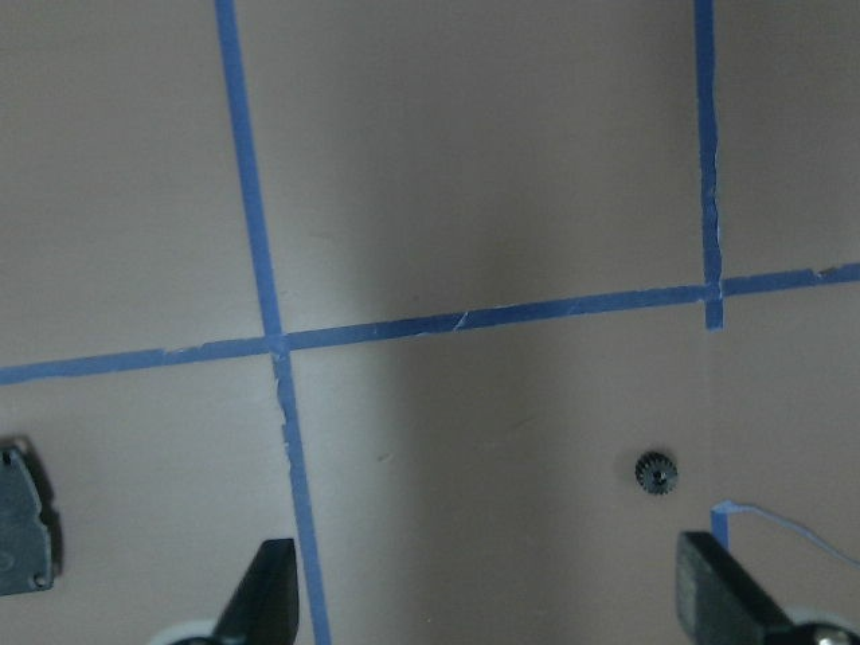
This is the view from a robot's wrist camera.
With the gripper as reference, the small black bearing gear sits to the right.
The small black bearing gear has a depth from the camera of 35.7 centimetres.
